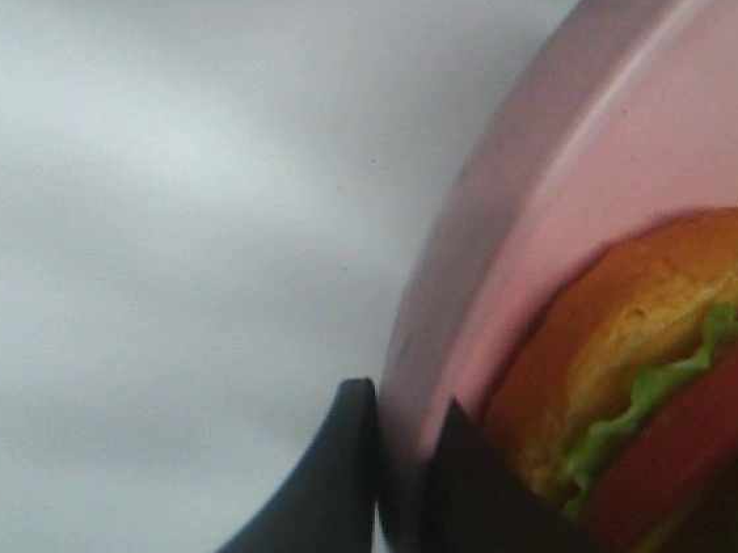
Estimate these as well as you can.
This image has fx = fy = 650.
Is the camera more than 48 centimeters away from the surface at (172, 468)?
Nope
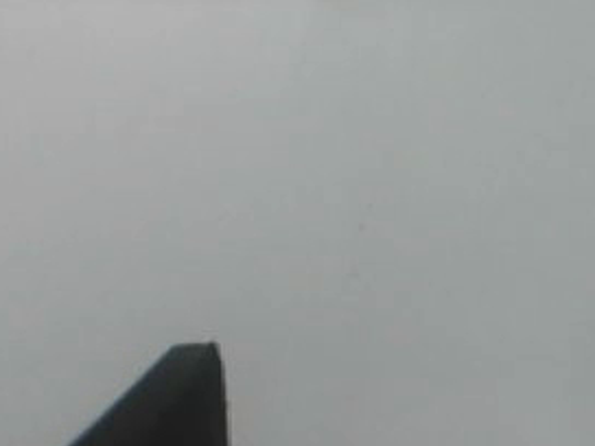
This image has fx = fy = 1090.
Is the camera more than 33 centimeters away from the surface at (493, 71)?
Yep
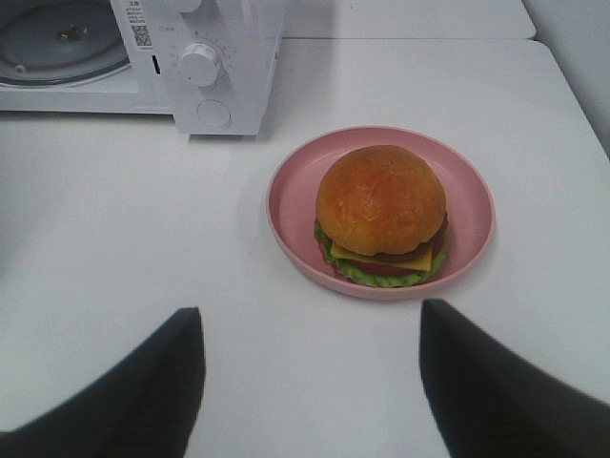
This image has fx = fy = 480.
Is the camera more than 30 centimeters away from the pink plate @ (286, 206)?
Yep
